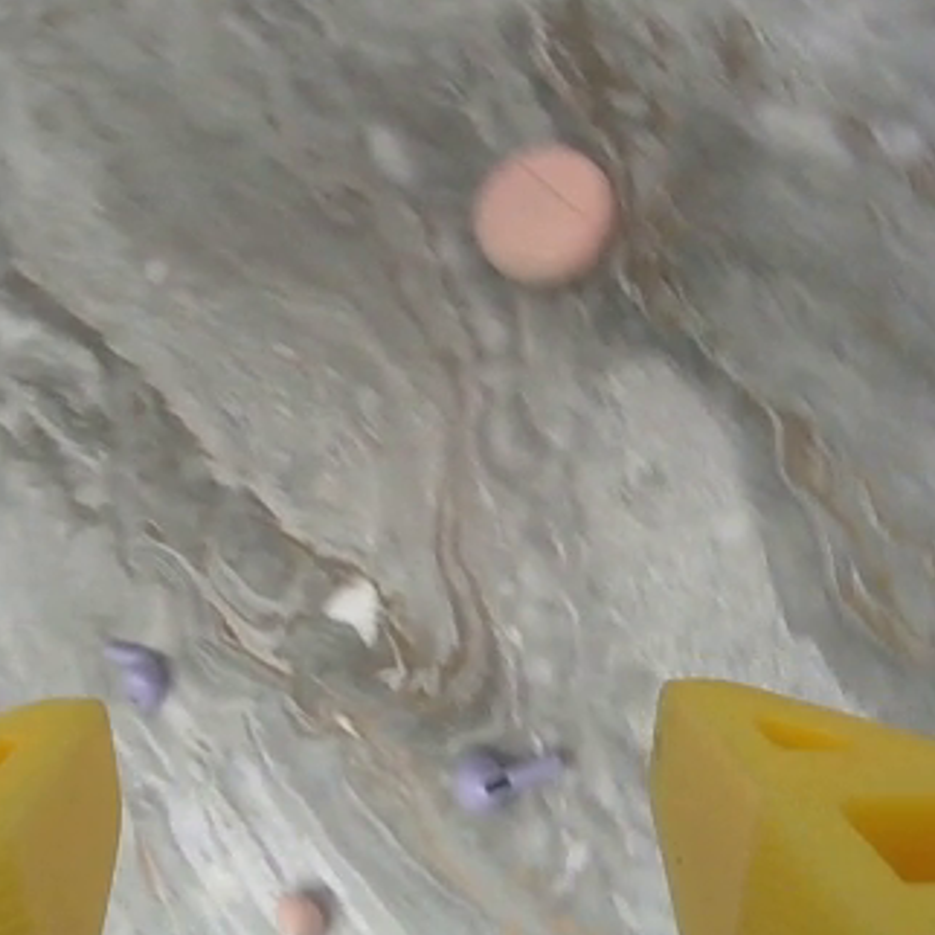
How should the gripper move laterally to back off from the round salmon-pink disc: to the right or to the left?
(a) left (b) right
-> (a)
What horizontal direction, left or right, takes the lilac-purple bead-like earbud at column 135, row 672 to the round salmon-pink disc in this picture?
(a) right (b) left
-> (a)
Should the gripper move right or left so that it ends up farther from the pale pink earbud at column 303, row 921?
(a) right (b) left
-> (a)
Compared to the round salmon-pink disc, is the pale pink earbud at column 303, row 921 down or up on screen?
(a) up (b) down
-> (b)
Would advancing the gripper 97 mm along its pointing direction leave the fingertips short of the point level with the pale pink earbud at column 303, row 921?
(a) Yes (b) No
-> (a)
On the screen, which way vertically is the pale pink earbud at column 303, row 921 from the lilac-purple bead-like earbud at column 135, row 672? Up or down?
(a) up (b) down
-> (b)
